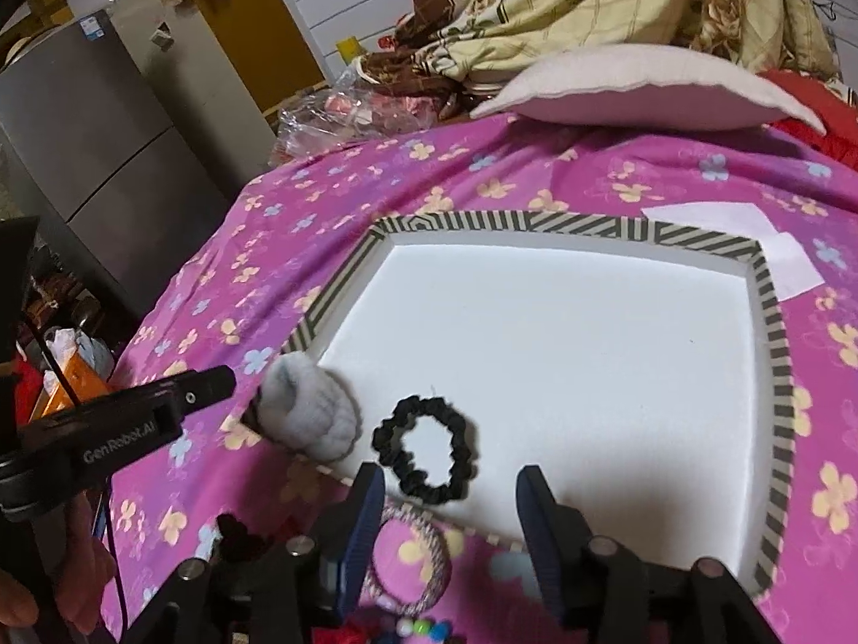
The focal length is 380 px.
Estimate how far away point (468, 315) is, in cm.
27.6
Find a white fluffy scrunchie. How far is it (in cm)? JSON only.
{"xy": [304, 410], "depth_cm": 21.4}
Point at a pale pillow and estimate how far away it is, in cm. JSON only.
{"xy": [639, 85], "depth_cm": 26.2}
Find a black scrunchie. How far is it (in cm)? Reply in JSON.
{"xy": [413, 407], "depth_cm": 23.1}
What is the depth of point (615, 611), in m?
0.055
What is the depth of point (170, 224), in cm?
99.2
